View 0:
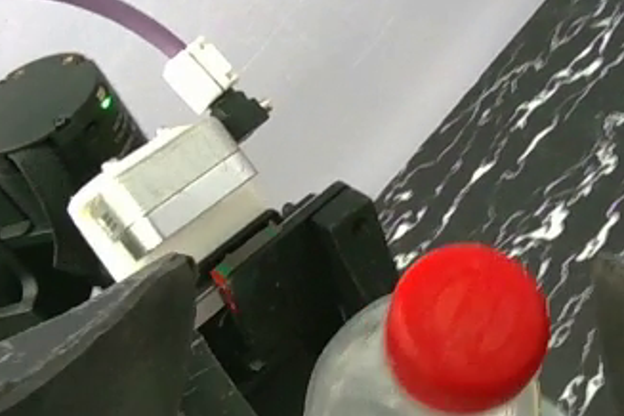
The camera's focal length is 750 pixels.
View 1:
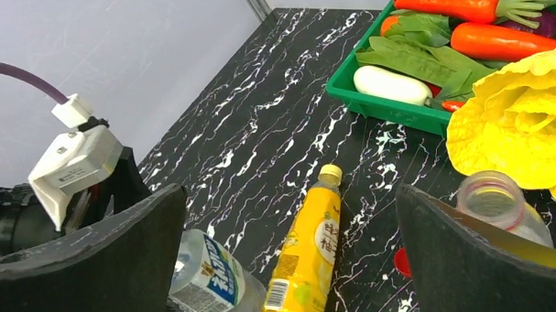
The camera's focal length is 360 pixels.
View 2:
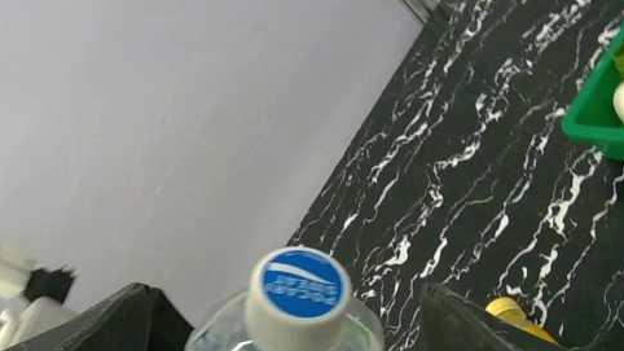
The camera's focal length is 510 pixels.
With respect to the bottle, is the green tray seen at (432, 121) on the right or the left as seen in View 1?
right
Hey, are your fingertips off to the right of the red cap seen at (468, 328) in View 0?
nope
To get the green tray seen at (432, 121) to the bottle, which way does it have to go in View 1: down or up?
down
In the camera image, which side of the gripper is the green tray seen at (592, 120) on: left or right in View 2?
right
